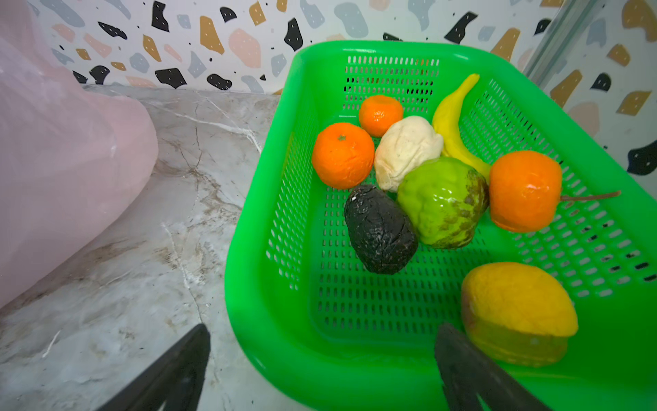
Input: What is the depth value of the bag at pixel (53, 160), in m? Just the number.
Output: 0.173
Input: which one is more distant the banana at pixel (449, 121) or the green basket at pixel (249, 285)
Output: banana
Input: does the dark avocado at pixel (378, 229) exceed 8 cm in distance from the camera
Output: yes
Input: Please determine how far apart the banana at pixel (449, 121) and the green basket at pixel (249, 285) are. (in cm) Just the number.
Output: 31.8
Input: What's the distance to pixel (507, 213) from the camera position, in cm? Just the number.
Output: 18.4
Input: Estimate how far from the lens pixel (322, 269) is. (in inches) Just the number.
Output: 8.6
